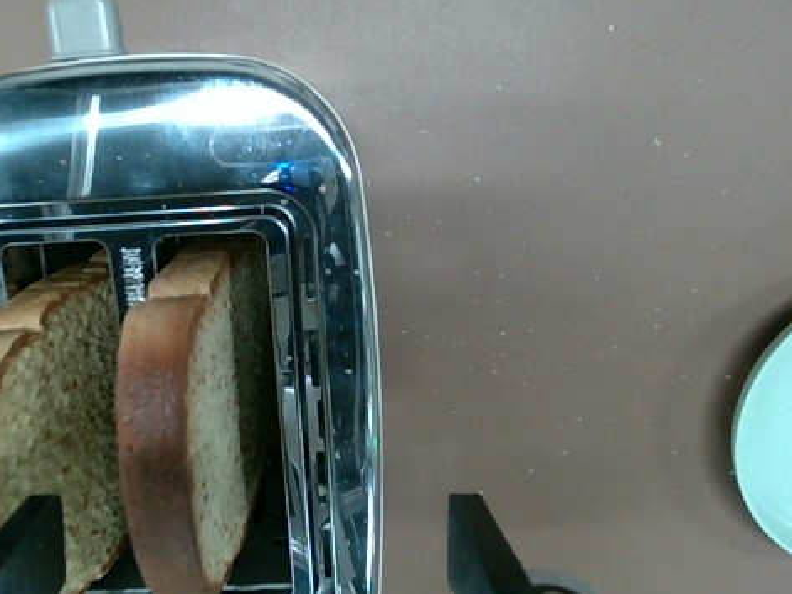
> On which side of the toaster, left or right as the camera sees it, should a brace go so it doesn't tip when the gripper pushes it sideways?
left
> To get the toaster centred in the shot as soon as possible, should the camera turn left or right?
left
